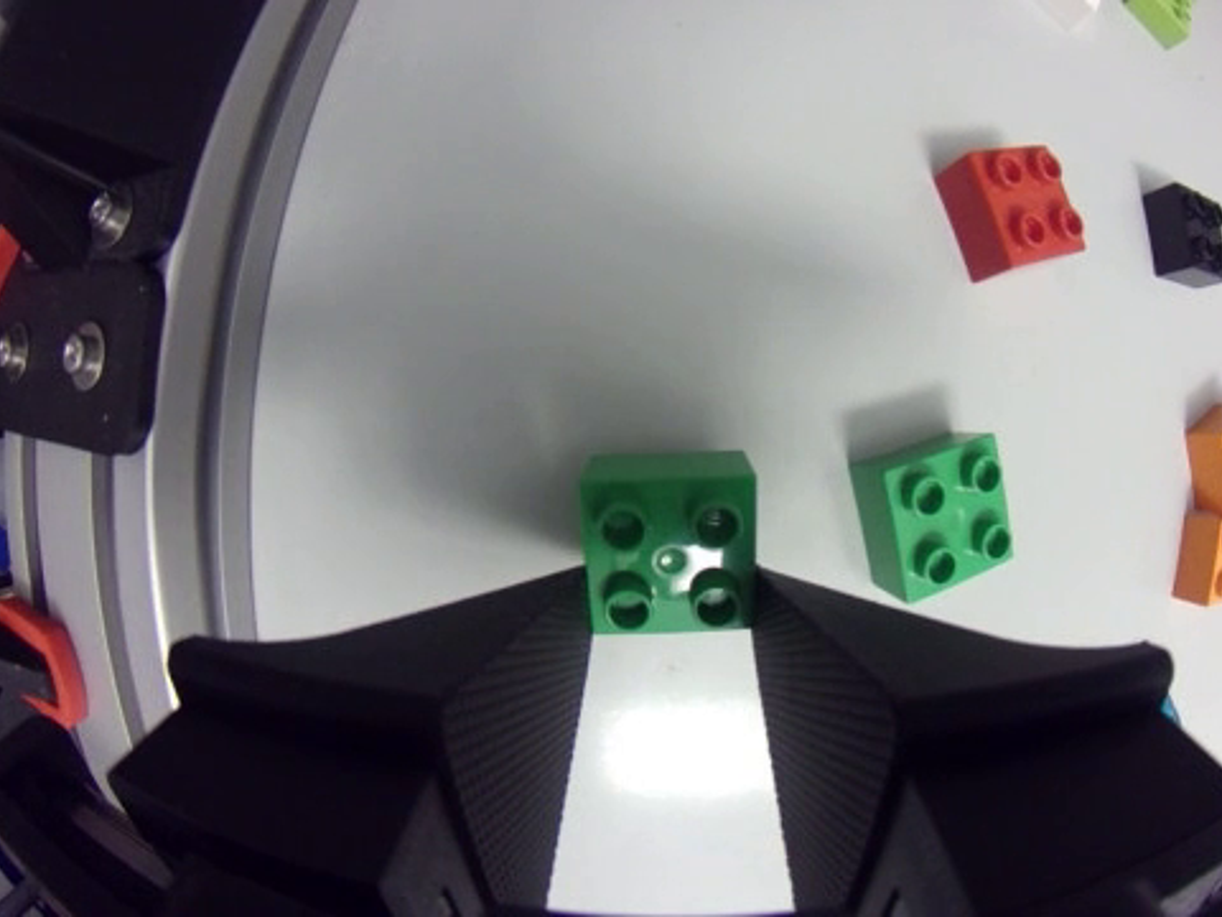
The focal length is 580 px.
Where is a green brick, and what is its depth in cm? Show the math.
Position in the image: (665, 505)
Endpoints: (584, 545), (755, 540)
Span in pixels = sqrt((755 - 584)^2 + (545 - 540)^2) = 171 px
Physical span: about 3.2 cm
Distance from the camera = focal length * physical span / span in pixels = 580 * 3.2 / 171 = 10.9 cm
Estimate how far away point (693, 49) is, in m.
0.129
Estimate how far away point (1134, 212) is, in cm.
14.8
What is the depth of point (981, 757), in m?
0.038
